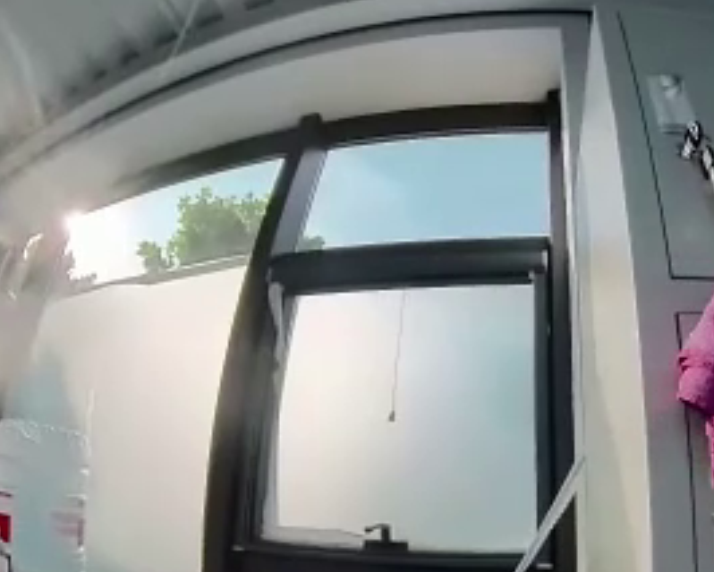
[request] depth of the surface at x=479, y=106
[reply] 149.0 centimeters, roughly.
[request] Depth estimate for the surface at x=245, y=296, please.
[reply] I'd estimate 134.7 centimeters.
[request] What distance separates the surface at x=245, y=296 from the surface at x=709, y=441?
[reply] Approximately 130.0 centimeters.
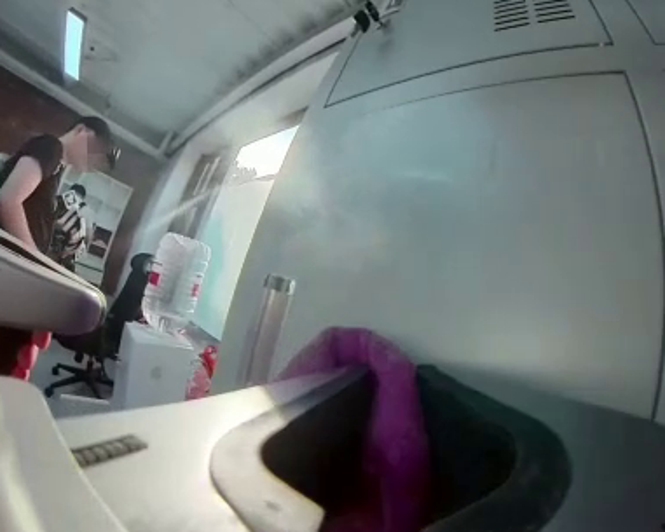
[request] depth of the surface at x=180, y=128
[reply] 332.3 centimeters, roughly.
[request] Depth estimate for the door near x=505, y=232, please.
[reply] I'd estimate 10.2 centimeters.
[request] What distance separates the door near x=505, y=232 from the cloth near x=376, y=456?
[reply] Approximately 11.0 centimeters.
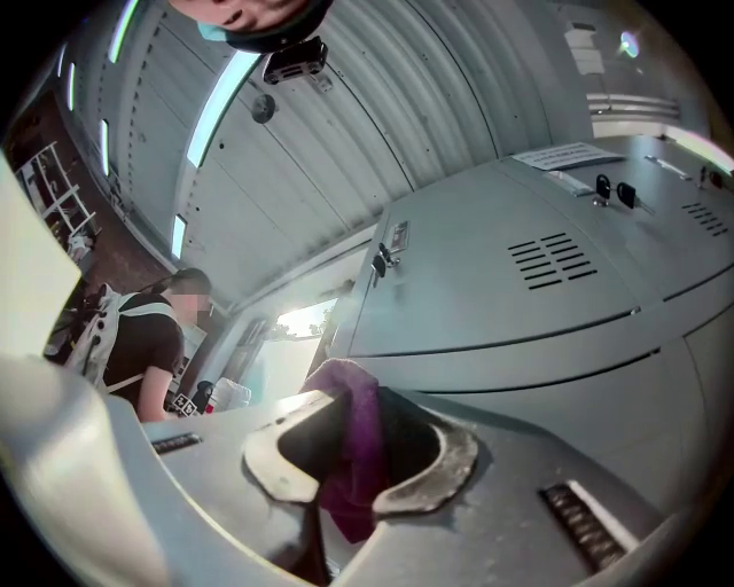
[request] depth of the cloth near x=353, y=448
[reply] 8.6 centimeters, roughly.
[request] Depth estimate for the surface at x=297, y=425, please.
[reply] I'd estimate 5.9 centimeters.
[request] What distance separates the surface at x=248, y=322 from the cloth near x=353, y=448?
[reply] Approximately 385.8 centimeters.
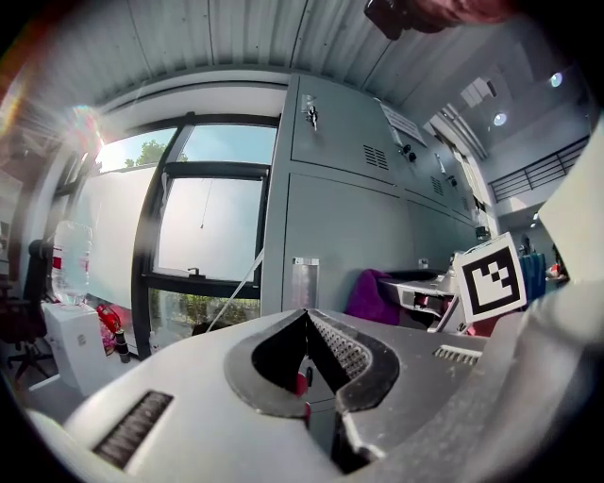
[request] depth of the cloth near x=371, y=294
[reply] 19.2 centimeters, roughly.
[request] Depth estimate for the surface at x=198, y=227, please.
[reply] I'd estimate 82.1 centimeters.
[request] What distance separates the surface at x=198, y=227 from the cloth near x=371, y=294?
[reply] Approximately 102.3 centimeters.
